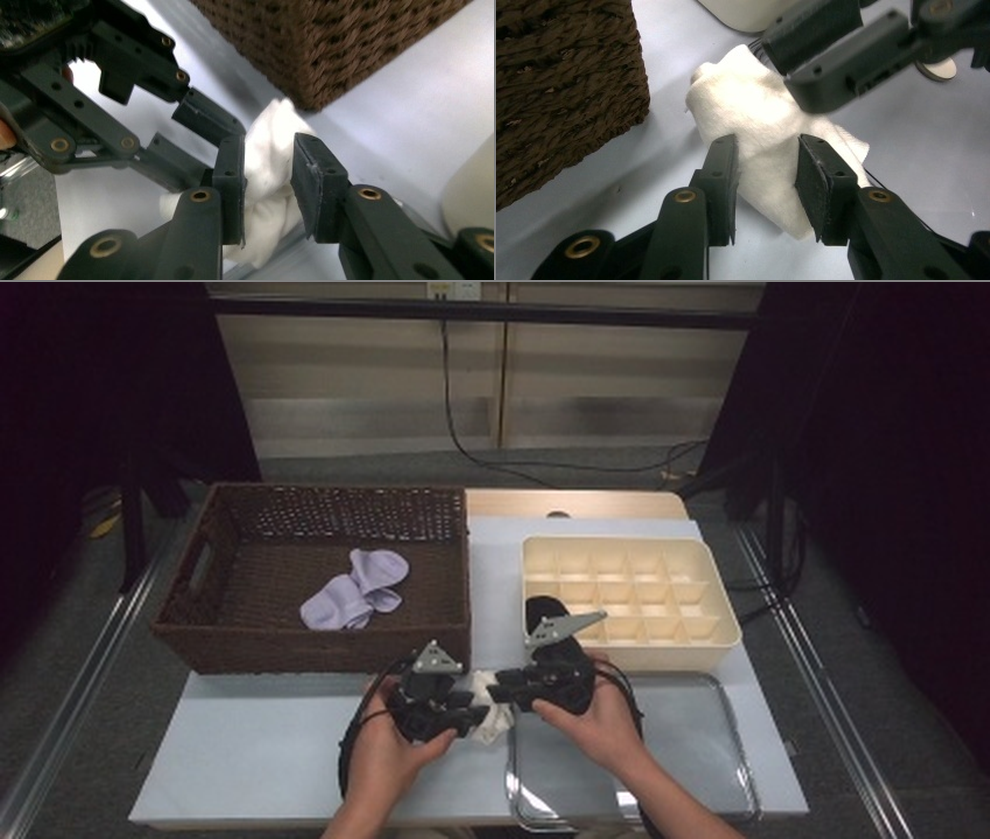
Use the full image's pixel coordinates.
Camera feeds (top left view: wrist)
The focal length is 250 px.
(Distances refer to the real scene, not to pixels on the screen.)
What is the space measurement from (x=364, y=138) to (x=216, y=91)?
11.5 centimetres

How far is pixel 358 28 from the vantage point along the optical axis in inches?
5.33

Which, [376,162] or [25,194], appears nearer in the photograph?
[376,162]

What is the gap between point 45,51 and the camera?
0.329ft

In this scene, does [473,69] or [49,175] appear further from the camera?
[49,175]

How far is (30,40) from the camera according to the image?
0.094 meters

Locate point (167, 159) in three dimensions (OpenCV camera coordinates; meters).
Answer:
(-0.034, 0.008, 0.110)

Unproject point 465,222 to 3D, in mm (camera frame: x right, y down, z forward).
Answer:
(92, 34, 106)

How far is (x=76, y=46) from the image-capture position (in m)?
0.114

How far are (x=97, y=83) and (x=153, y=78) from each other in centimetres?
15.3

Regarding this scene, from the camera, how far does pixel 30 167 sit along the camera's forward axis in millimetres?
1164

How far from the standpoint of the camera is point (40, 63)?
0.095 meters

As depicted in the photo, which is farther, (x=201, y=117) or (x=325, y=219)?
(x=201, y=117)

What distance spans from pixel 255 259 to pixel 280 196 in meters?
0.026

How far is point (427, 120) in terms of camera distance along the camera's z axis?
0.484ft

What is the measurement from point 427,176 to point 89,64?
0.314 metres

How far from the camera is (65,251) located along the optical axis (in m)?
0.164
